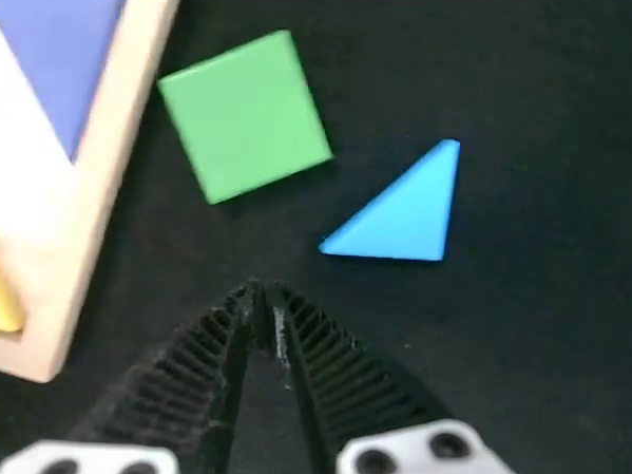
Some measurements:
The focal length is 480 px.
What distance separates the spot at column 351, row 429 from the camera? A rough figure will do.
8 centimeters from the camera.
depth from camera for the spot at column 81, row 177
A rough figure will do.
13 centimeters, roughly.
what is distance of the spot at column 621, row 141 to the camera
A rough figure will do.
Roughly 14 centimeters from the viewpoint.
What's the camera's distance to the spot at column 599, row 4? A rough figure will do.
Around 13 centimeters.
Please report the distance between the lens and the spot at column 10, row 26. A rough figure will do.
Roughly 12 centimeters.
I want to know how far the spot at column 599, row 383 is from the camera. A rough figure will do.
The camera is 16 centimeters from the spot at column 599, row 383.
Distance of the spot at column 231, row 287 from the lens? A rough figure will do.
Approximately 14 centimeters.
